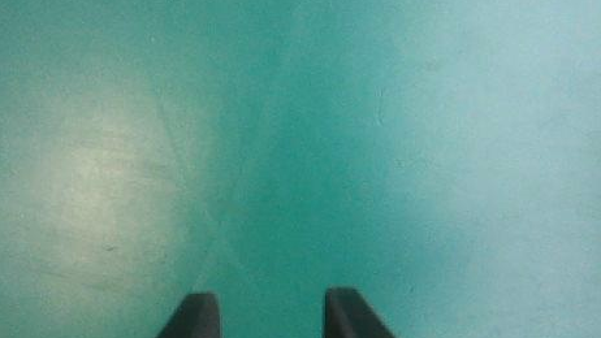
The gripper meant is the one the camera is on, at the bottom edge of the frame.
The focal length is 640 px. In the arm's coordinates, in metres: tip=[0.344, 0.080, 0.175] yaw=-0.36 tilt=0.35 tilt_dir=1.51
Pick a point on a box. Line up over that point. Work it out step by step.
Box: at (269, 300)
Going straight down, the gripper lands at: (300, 253)
Gap right in the picture ~ -0.011 m
Gap up in the picture ~ -0.017 m
Picture right, in the arm's axes = (cos(yaw), sin(yaw)) = (cos(-0.36), sin(-0.36)) = (0.936, -0.352)
Picture up, in the arm's axes = (-sin(yaw), cos(yaw)) = (0.352, 0.936)
Move = gap right * picture right + gap up * picture up = -0.011 * (0.936, -0.352) + (-0.017) * (0.352, 0.936) = (-0.016, -0.012) m
Goal = tip + move = (0.344, 0.080) + (-0.016, -0.012) = (0.328, 0.068) m
Length of the move = sqrt((-0.016)**2 + (-0.012)**2) = 0.02000 m
Lined up before the move (within 0.02 m)? 0.02000 >= 0.02, so no
